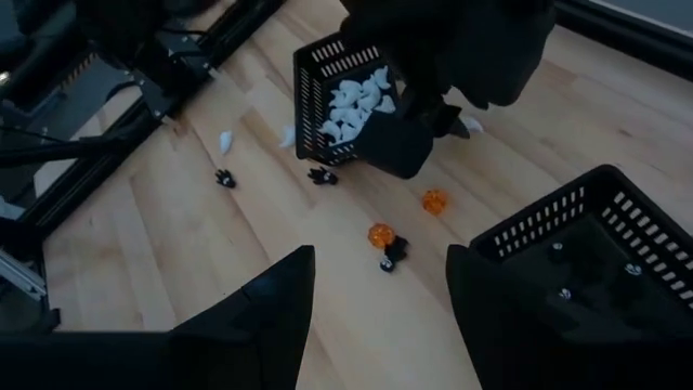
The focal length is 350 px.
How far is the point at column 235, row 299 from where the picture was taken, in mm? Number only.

70

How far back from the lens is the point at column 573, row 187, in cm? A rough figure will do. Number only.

24

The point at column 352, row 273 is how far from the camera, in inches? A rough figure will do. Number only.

14

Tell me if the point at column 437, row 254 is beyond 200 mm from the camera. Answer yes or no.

Yes

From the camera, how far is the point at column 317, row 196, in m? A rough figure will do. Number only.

0.39

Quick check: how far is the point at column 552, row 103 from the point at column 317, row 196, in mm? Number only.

250

